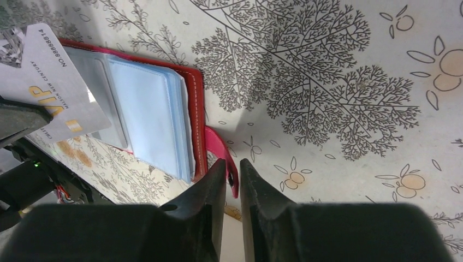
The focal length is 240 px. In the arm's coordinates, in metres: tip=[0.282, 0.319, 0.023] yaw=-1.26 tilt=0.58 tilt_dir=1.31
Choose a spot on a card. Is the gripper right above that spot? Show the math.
Card: pixel (42, 81)
Spot straight below the gripper: (245, 148)
Gap right in the image ≈ -0.133 m
Gap up in the image ≈ 0.040 m
Image right, in the arm's axes = (cos(yaw), sin(yaw)) = (cos(-1.26), sin(-1.26)) = (0.306, -0.952)
Image up, in the arm's axes = (-sin(yaw), cos(yaw)) = (0.952, 0.306)
Move = gap right × image right + gap up × image up = -0.133 × (0.306, -0.952) + 0.040 × (0.952, 0.306) = (-0.003, 0.139) m
Goal = tip + move = (0.282, 0.319) + (-0.003, 0.139) = (0.279, 0.458) m
Distance to move = √((-0.003)² + 0.139²) = 0.139 m
Lined up (within 0.02 m)? 0.139 ≥ 0.02, so no
